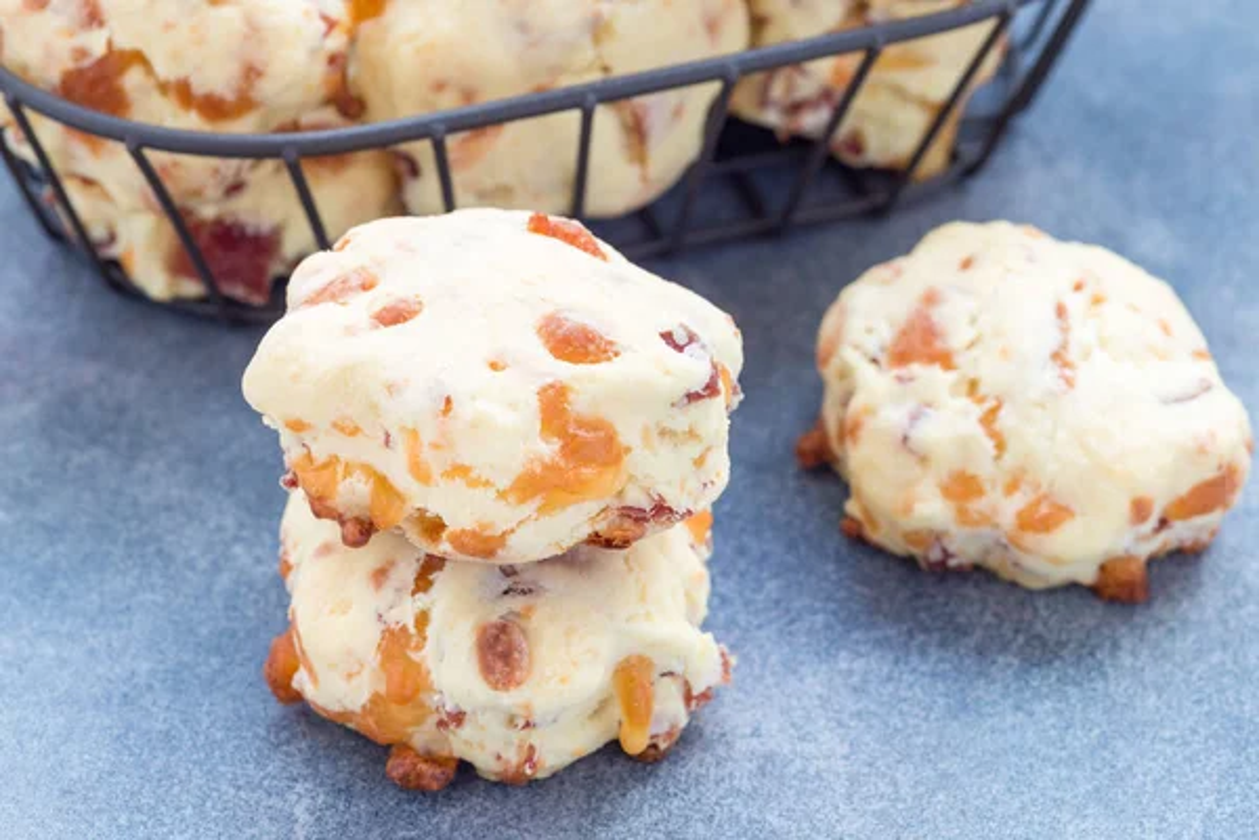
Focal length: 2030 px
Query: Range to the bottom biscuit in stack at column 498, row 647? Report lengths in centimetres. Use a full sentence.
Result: The camera is separated from the bottom biscuit in stack at column 498, row 647 by 28.7 centimetres.
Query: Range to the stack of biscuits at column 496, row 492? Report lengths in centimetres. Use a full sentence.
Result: The camera is separated from the stack of biscuits at column 496, row 492 by 26.3 centimetres.
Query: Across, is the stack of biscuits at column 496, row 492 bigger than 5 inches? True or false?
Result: false
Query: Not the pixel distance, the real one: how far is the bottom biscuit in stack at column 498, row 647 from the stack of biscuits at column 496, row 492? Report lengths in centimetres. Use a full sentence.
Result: The actual distance between the bottom biscuit in stack at column 498, row 647 and the stack of biscuits at column 496, row 492 is close to 3.3 centimetres.
